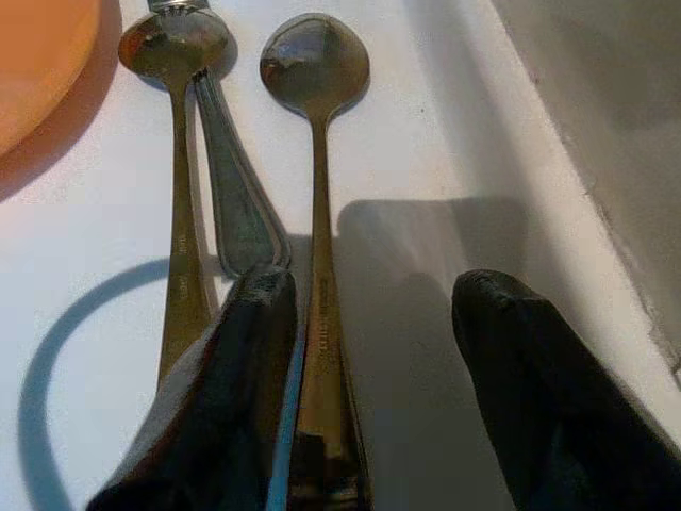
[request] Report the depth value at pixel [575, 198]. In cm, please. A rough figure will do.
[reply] 11
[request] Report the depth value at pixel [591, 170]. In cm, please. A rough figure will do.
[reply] 11
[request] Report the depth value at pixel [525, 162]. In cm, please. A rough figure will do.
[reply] 12
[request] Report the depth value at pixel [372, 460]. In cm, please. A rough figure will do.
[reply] 10
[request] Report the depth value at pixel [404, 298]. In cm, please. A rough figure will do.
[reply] 12
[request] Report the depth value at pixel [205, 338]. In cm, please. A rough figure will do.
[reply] 7
